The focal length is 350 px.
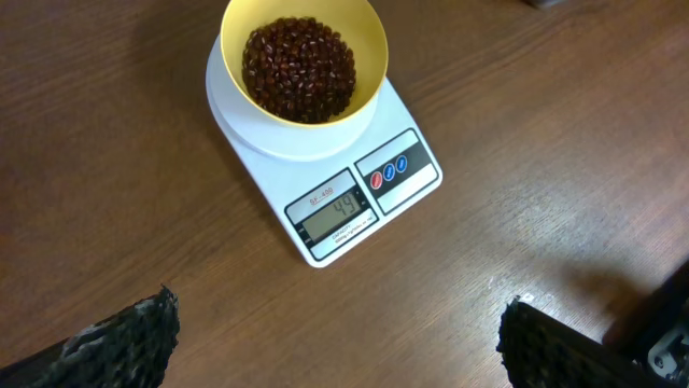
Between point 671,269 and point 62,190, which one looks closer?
point 62,190

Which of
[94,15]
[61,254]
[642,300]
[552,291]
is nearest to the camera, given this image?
[61,254]

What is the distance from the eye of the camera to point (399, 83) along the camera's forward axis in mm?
354

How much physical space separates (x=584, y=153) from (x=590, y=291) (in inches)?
6.03

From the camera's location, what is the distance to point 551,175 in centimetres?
38.1

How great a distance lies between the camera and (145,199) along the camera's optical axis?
11.50 inches

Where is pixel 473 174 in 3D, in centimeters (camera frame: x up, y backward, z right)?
(2.1, -36.1, 13.2)

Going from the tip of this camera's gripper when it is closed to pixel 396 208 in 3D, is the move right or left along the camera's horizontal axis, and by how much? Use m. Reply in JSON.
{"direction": "right", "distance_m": 0.048}

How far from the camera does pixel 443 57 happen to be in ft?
1.210

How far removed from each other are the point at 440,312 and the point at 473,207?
0.358 feet

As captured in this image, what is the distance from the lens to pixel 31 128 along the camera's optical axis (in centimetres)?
28.0

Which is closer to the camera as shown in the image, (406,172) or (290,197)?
(290,197)

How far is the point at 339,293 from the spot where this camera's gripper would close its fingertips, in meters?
0.230

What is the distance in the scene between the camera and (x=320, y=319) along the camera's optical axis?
1.022 feet

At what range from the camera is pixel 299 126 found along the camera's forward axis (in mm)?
239

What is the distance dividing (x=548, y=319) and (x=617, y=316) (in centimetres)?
40.5

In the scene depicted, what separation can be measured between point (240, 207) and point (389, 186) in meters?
0.134

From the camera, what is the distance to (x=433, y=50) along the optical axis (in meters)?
0.367

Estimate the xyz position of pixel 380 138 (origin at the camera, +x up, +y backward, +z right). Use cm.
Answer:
(5.1, -31.9, 3.2)

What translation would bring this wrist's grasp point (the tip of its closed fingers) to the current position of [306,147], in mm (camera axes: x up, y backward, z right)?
(72, -189, -31)

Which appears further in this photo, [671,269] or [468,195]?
[671,269]

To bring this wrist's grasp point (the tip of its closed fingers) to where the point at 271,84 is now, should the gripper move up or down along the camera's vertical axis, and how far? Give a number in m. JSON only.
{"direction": "up", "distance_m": 0.120}

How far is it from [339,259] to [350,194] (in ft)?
0.200

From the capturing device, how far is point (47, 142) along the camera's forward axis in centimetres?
28.1

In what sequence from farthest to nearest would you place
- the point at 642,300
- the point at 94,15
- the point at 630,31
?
the point at 630,31, the point at 642,300, the point at 94,15

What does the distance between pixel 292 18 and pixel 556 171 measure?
1.038ft

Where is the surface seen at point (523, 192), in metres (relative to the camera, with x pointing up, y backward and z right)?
(0.002, -0.371, 0.190)
